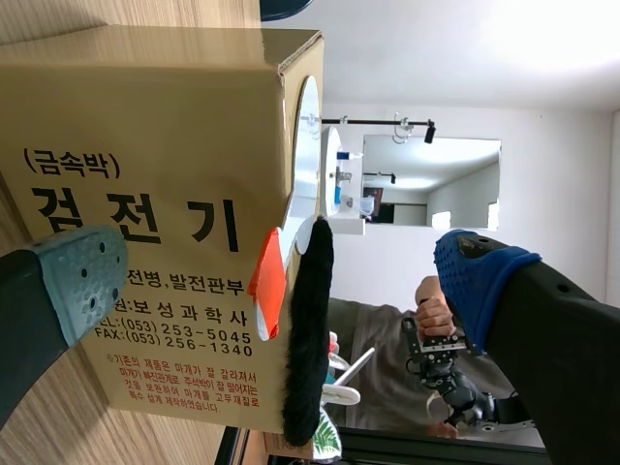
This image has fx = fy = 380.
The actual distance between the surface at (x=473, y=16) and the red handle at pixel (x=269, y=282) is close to 1780 mm.
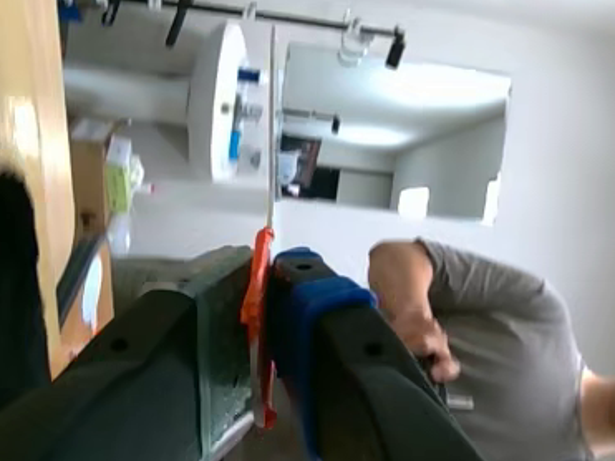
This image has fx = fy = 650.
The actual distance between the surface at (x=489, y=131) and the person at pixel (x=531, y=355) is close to 1768 mm.
